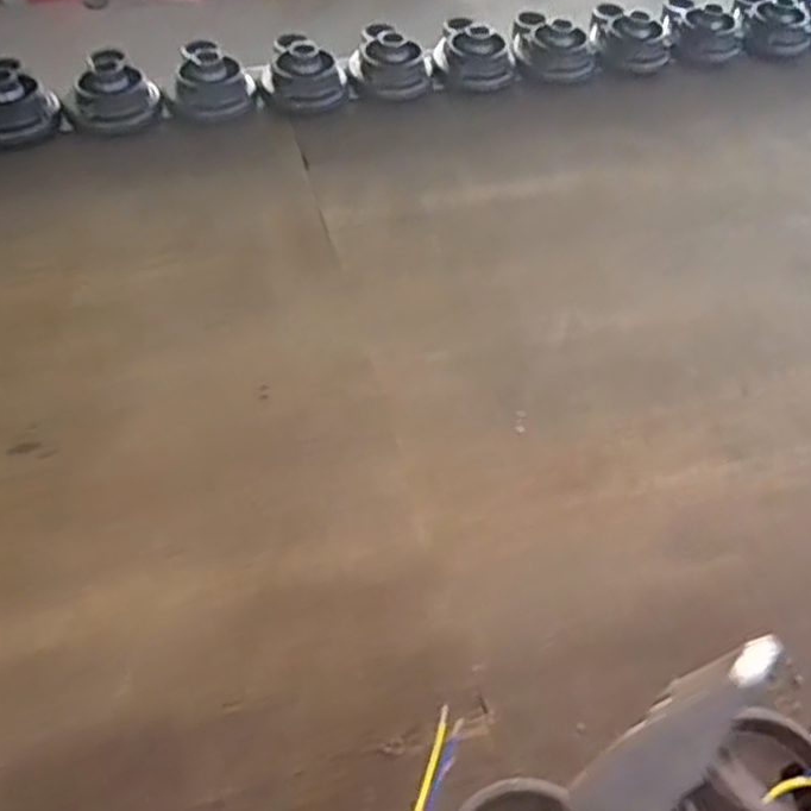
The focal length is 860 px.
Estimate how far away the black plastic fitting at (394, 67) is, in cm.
125.8
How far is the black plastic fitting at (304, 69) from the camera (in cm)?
120.8
